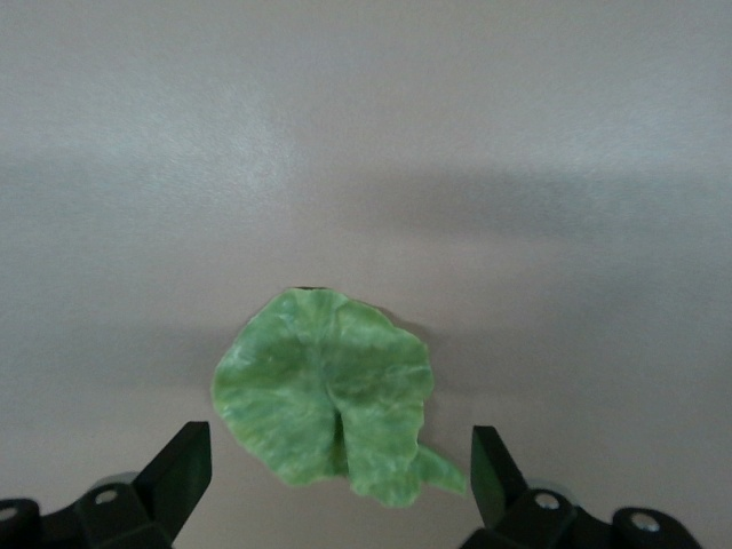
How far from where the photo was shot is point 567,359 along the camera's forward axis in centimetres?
24.7

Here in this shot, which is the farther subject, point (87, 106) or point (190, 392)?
point (190, 392)

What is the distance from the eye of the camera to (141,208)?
0.224 meters

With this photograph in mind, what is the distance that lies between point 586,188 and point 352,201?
120 millimetres

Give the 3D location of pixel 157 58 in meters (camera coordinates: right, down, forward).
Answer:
(-0.101, -0.105, 0.209)

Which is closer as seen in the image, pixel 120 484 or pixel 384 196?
pixel 120 484

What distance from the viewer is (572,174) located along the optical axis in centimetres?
22.5

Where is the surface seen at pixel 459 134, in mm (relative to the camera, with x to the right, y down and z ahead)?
(44, -72, 219)

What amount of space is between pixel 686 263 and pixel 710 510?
0.523 feet

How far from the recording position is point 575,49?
0.212m

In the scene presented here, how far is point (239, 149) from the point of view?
21.9 cm

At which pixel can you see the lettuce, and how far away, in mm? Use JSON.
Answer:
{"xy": [325, 395], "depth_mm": 239}

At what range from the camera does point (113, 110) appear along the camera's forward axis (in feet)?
0.701

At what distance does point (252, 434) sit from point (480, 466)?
145 millimetres

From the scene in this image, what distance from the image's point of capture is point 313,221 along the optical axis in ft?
0.747

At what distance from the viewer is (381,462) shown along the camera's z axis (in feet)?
0.767

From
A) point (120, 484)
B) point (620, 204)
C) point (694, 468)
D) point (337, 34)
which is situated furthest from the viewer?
point (694, 468)

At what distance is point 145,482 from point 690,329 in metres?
0.272
